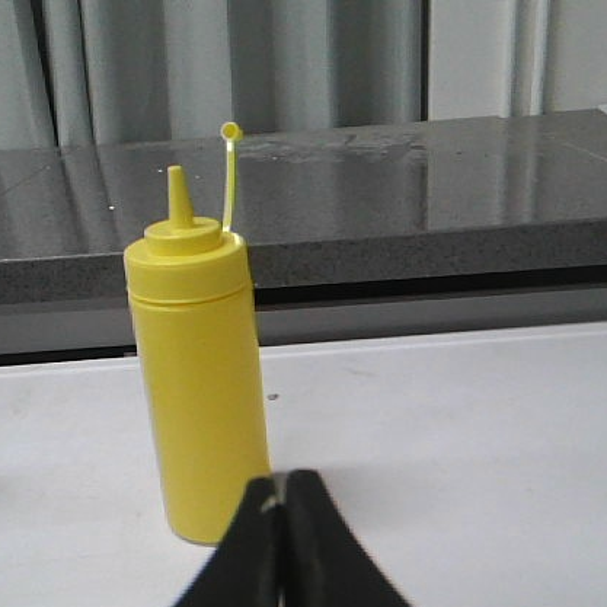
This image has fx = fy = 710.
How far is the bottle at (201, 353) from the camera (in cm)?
35.5
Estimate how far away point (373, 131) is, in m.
1.060
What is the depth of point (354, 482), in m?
0.436
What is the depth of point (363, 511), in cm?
41.1
